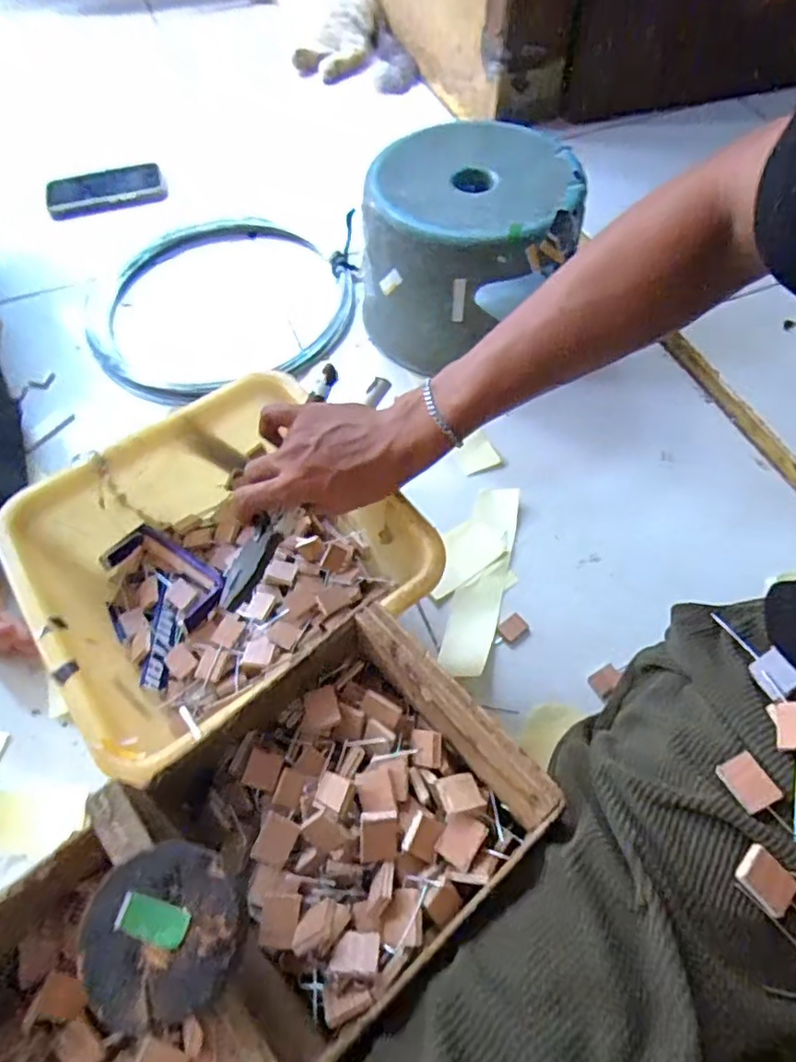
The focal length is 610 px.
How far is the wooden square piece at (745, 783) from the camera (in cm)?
30.3
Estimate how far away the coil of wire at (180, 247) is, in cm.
75.7
